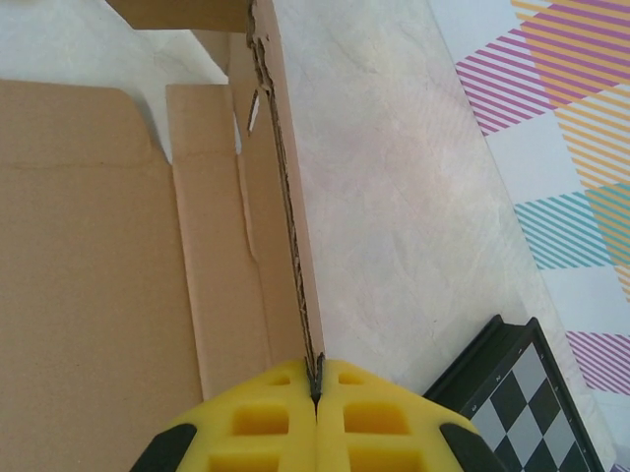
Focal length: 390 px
Input: Between point (134, 363) and point (369, 96), which is nearer the lens? Format: JSON
Output: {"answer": "point (134, 363)"}
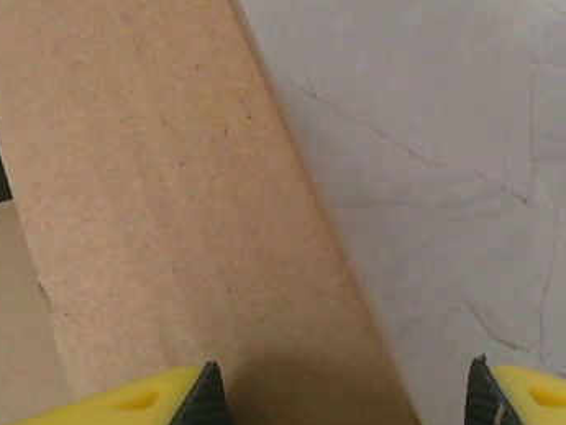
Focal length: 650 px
Input: Between point (415, 261) and point (245, 158), which is nearer the lens? Format: JSON
Output: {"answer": "point (245, 158)"}
